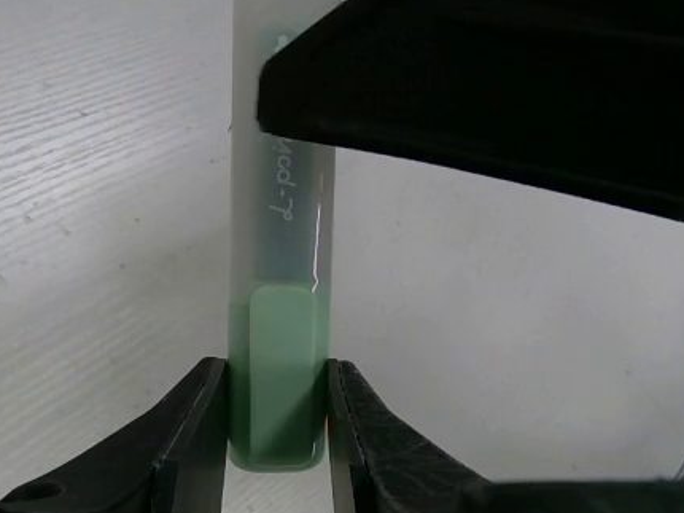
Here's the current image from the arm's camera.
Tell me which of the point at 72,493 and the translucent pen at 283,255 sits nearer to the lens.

The point at 72,493 is nearer.

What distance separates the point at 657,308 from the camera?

Depth: 0.47 m.

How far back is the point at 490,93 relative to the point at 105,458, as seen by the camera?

0.02 m farther.

